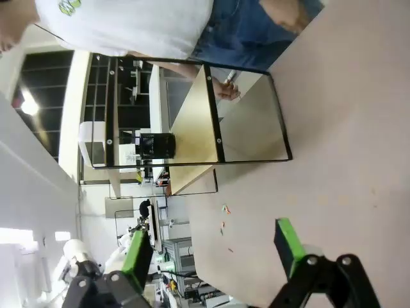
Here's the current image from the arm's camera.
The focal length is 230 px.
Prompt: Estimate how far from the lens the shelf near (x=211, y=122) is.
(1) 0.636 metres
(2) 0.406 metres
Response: (2)

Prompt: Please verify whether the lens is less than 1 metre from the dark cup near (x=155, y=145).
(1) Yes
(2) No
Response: (1)

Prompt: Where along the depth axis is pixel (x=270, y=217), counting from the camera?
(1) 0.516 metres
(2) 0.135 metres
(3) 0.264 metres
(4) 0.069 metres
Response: (1)

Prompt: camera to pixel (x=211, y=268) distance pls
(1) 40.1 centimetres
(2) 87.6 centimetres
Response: (2)

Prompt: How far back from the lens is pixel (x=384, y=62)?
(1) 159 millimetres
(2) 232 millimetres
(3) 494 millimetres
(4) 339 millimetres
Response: (2)

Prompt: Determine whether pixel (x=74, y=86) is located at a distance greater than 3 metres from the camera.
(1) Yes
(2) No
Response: (1)

